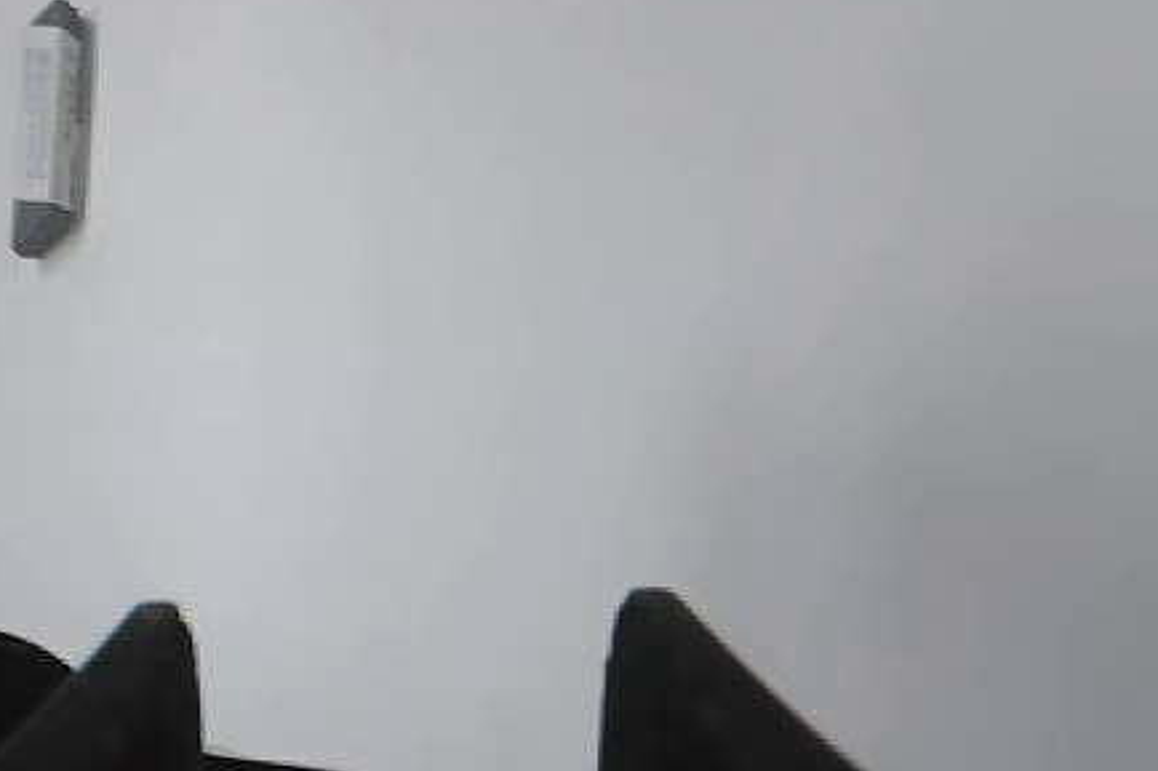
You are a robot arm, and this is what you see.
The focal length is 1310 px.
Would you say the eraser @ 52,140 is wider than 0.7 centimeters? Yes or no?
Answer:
Yes.
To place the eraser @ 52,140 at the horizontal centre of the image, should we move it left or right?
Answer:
Right.
